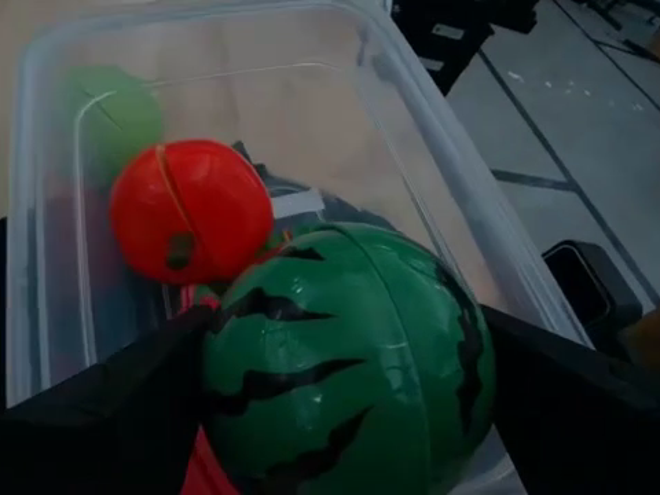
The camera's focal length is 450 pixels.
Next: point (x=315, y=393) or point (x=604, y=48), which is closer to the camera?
point (x=315, y=393)
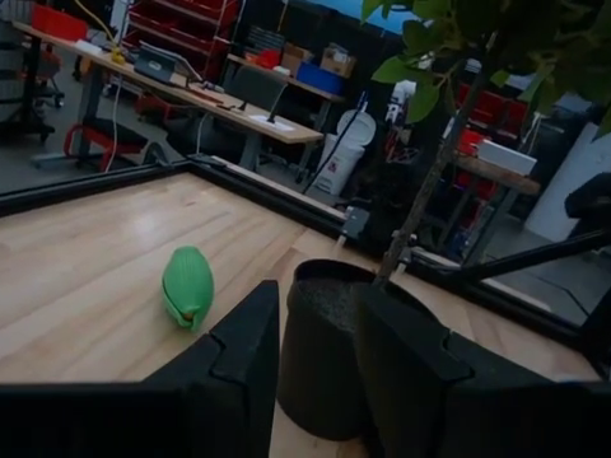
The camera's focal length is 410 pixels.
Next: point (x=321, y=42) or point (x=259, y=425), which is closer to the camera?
point (x=259, y=425)
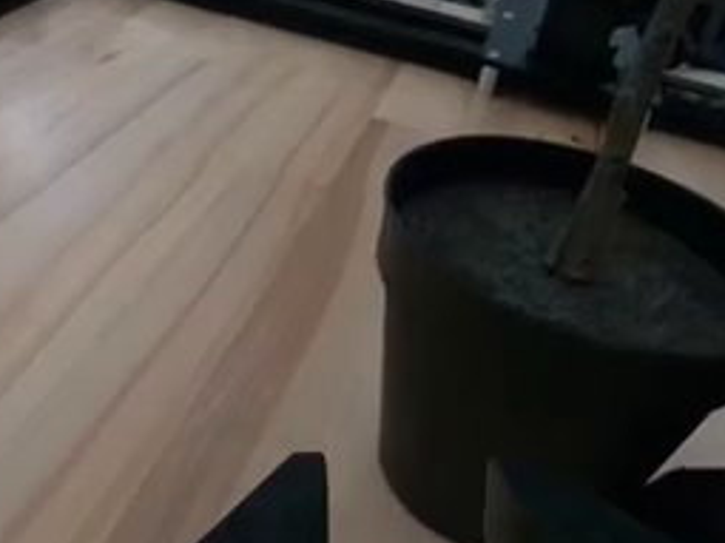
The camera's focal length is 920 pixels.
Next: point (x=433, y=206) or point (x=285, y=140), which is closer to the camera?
point (x=433, y=206)
